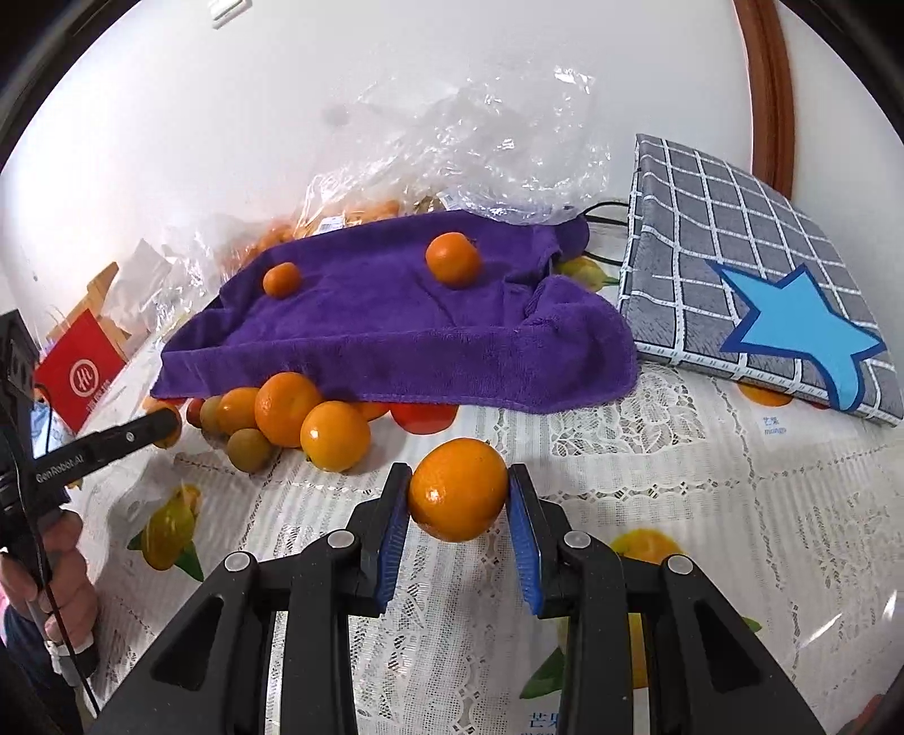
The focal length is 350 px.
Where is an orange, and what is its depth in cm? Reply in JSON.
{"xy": [459, 485], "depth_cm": 10.2}
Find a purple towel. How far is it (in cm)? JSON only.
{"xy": [487, 350], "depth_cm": 16.2}
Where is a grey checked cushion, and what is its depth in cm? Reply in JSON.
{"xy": [695, 210], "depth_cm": 22.9}
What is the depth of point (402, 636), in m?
0.102
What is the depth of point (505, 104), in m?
0.236
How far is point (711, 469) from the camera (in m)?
0.123
